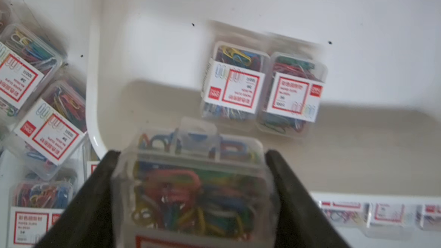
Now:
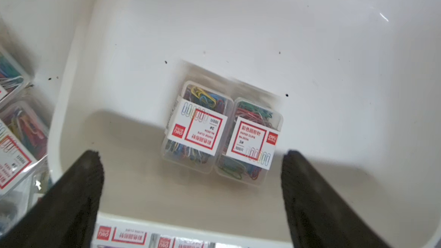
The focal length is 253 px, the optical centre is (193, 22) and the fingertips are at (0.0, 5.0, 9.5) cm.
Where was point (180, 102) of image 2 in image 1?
[212, 64]
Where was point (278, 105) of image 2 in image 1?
[320, 54]
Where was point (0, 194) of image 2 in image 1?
[58, 164]
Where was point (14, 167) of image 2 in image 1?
[65, 140]
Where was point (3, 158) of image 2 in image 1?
[54, 134]
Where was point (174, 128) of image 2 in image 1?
[210, 91]
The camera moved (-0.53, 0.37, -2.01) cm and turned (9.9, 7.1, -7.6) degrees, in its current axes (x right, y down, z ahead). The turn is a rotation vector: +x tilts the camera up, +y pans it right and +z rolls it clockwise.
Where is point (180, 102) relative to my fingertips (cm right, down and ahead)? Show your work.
Match in image 1: (212, 64)
Lens distortion: small
Without the rotation = (212, 64) rotated by (-9.9, -7.1, 7.6) degrees = (172, 111)
Disparity in y = 111 - 102 = 9 px, too small to triangulate
Depth by eye ~ 23.1 cm
Right of the camera ~ -1.2 cm
Down from the camera ~ 6.9 cm
From the fingertips = (right, down, depth) - fingertips = (-1.2, 6.9, 23.1) - (0.0, 5.0, 9.5) = (-1.2, 1.9, 13.6) cm
Between the fingers? no
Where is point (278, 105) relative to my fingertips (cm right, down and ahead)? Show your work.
Match in image 1: (320, 54)
Lens distortion: small
Without the rotation = (320, 54) rotated by (-9.9, -7.1, 7.6) degrees = (279, 112)
Disparity in y = 112 - 105 = 7 px, too small to triangulate
Depth by eye ~ 27.4 cm
Right of the camera ~ 9.2 cm
Down from the camera ~ 8.4 cm
From the fingertips = (right, down, depth) - fingertips = (9.2, 8.4, 27.4) - (0.0, 5.0, 9.5) = (9.2, 3.4, 17.9) cm
Between the fingers? no
